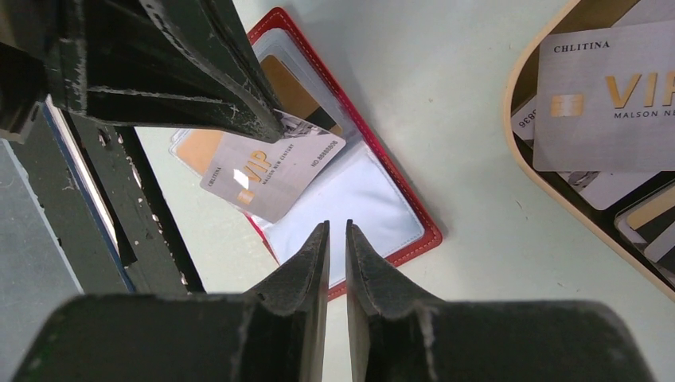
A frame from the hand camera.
Q1. how far away is the pale VIP card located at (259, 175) from the gripper's fingertips in x, y and z? use inches and camera axes x right, y down, z forward, measuring from the fingertips.
A1. (-1.8, -1.0, 1.9)

